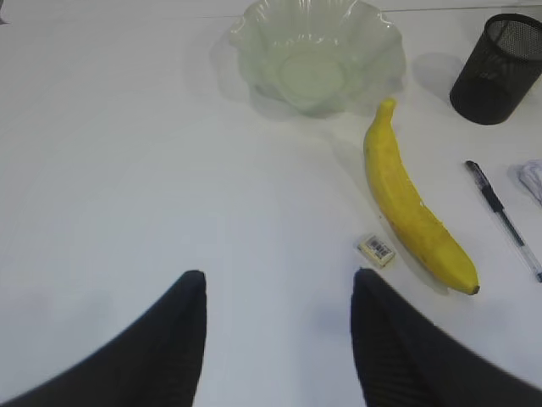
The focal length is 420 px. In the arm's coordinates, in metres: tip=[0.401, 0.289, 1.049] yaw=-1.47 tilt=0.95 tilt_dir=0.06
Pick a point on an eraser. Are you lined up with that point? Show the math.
Eraser: pixel (378, 249)
Where the gripper would land, going straight down: below the picture
Error right in the picture ≈ 0.121 m
Error up in the picture ≈ 0.144 m
Picture right, in the arm's axes = (cos(yaw), sin(yaw)) = (cos(-1.47), sin(-1.47)) = (0.101, -0.995)
Picture up, in the arm's axes = (-sin(yaw), cos(yaw)) = (0.995, 0.101)
Move = error right × picture right + error up × picture up = 0.121 × (0.101, -0.995) + 0.144 × (0.995, 0.101) = (0.156, -0.106) m
Target = tip + move = (0.401, 0.289) + (0.156, -0.106) = (0.557, 0.183) m
Length of the move = √(0.156² + (-0.106)²) = 0.189 m
Lined up (within 0.02 m)? 0.189 ≥ 0.02, so no
